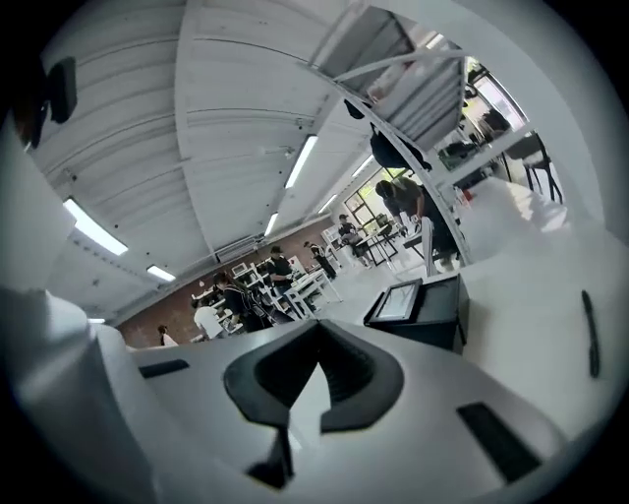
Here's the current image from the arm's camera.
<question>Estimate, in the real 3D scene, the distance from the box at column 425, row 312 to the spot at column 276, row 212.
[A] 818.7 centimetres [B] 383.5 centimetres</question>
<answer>B</answer>
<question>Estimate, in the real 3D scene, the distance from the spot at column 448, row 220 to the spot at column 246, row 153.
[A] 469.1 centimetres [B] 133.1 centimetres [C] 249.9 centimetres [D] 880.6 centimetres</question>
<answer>C</answer>
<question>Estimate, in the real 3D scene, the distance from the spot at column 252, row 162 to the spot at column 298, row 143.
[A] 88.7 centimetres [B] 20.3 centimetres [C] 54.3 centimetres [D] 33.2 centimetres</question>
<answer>A</answer>
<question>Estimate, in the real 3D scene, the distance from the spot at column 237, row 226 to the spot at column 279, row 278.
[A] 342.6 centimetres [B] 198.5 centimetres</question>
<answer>B</answer>
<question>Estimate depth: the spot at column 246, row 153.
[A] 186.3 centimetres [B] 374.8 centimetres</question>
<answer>A</answer>
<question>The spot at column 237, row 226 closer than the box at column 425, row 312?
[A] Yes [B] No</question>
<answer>B</answer>
